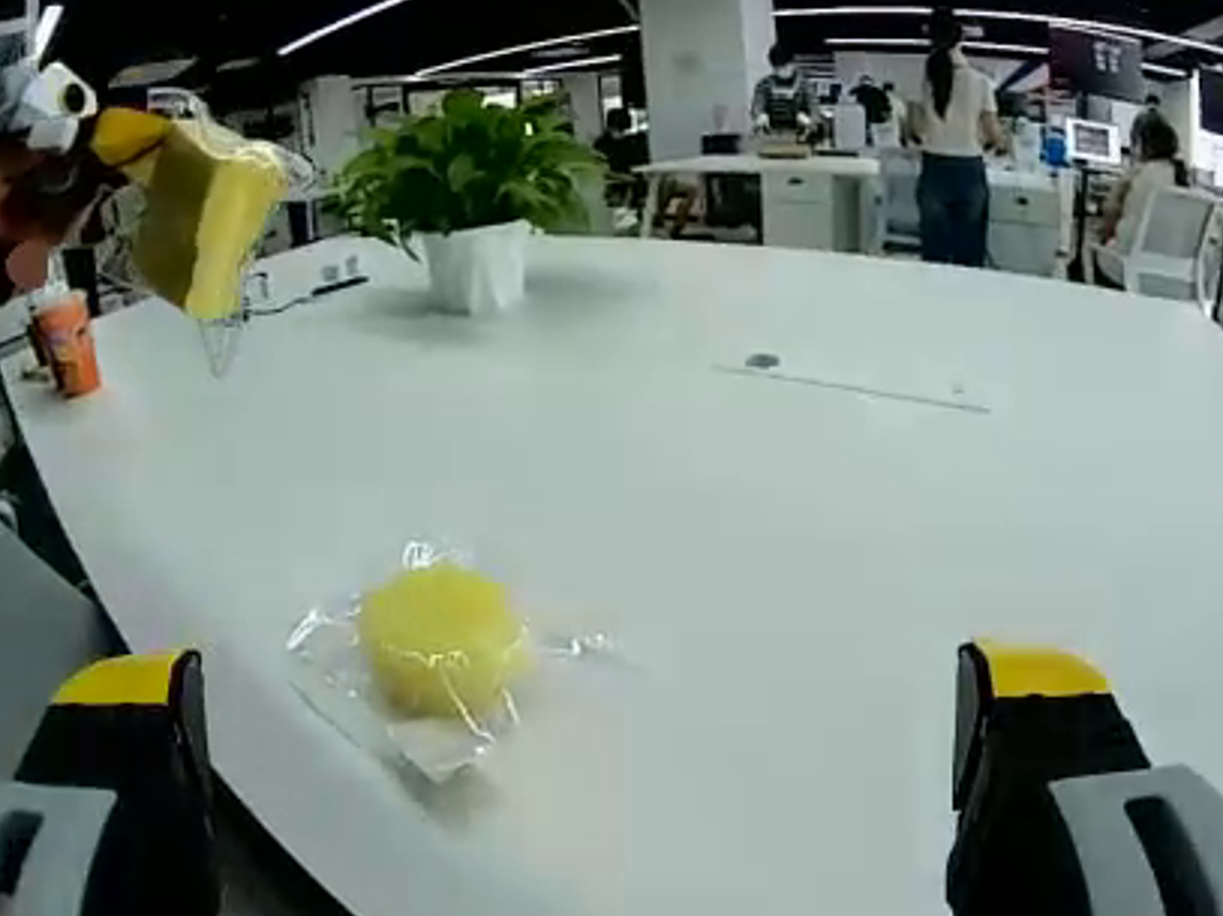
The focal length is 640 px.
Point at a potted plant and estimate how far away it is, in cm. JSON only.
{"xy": [461, 181], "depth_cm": 74.7}
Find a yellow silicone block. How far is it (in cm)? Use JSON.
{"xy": [446, 647], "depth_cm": 26.8}
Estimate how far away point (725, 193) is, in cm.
389.2
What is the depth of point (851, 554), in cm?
35.7
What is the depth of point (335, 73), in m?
5.629
